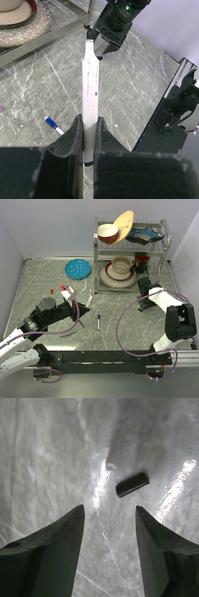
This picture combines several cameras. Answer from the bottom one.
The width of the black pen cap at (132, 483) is 0.6 in.
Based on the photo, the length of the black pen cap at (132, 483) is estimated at 1.3 in.
